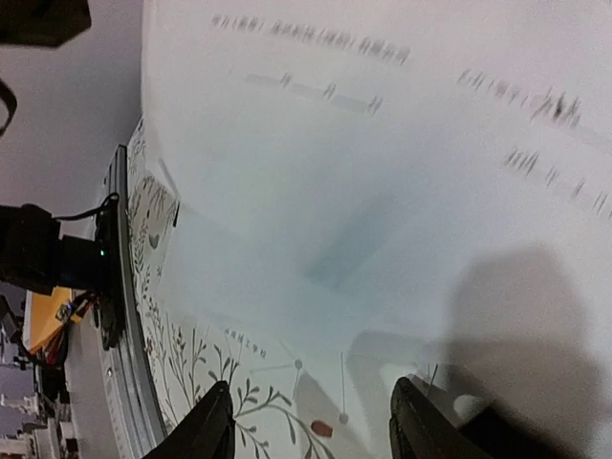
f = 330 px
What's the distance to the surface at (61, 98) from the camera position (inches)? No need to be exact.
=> 14 in.
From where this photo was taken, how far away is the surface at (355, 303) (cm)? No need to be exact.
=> 12 cm.
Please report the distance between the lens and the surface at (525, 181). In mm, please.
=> 86 mm.
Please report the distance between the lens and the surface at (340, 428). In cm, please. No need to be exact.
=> 11 cm.
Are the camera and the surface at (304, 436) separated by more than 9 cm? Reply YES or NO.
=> YES.
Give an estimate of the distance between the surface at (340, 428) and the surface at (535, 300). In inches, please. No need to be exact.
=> 3 in.
